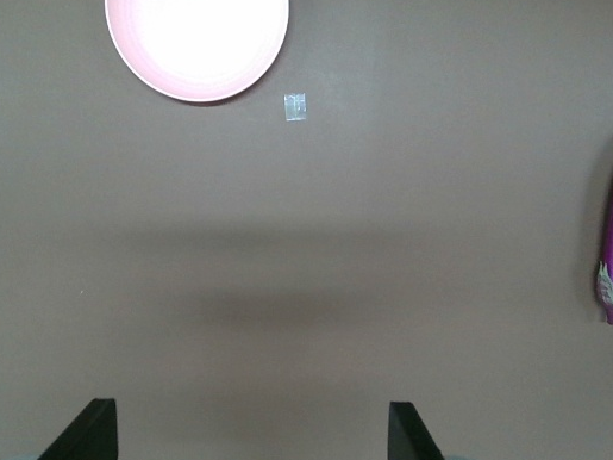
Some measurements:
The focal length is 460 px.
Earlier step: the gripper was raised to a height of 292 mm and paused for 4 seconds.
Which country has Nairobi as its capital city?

Kenya

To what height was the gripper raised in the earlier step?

292 mm

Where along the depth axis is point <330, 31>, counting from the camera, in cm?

Depth: 52.8 cm.

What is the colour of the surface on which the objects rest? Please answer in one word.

Grey

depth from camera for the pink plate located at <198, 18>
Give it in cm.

I'd estimate 51.1 cm.

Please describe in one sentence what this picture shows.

The picture shows a plain grey surface seen from above, with a pink plate at the top, a small shiny square near it, a partly visible purple object at the right edge, and two dark gripper fingers at the bottom.

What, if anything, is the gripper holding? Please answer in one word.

Nothing

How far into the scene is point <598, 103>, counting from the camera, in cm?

About 56.0 cm.

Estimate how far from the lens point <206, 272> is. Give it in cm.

56.7 cm or so.

